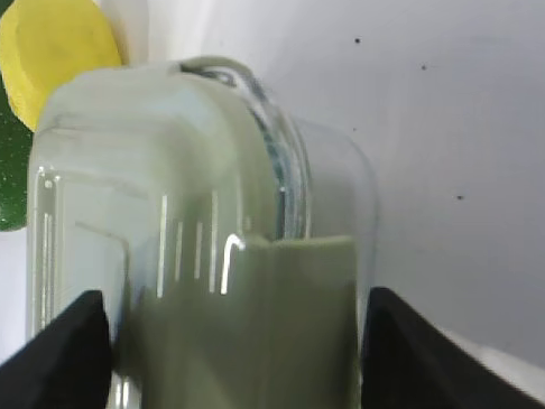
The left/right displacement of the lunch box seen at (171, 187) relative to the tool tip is 12 mm to the left.
